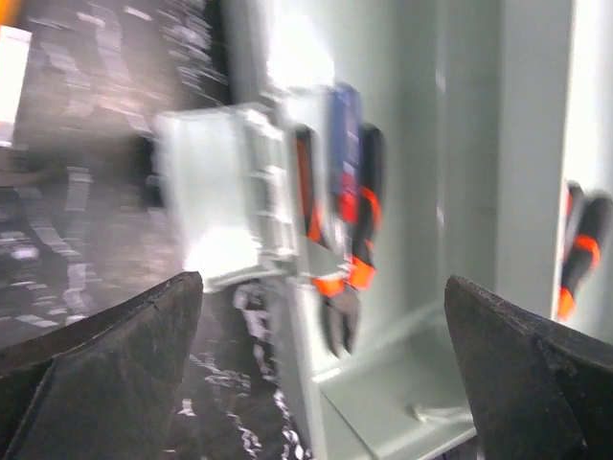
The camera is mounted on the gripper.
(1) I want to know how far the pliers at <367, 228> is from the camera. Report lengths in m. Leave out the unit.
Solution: 0.341
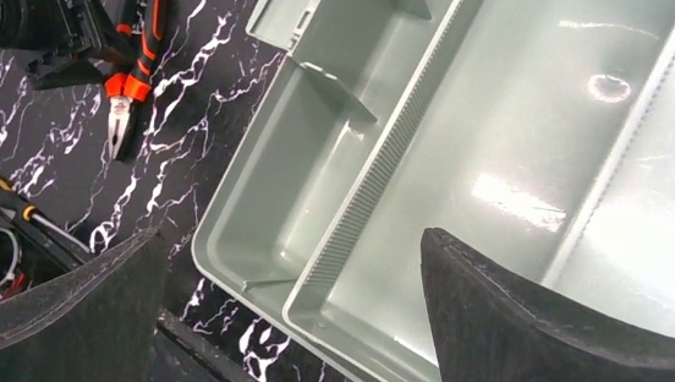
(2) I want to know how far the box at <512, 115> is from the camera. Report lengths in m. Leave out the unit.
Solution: 0.299
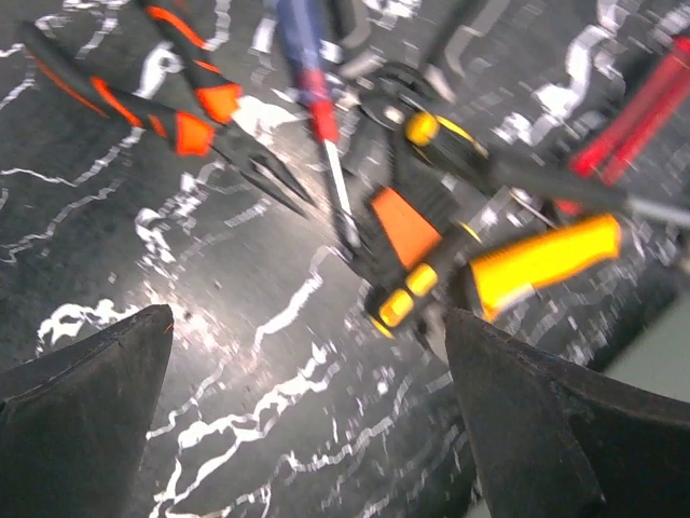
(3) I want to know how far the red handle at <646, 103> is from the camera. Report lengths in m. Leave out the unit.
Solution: 0.319
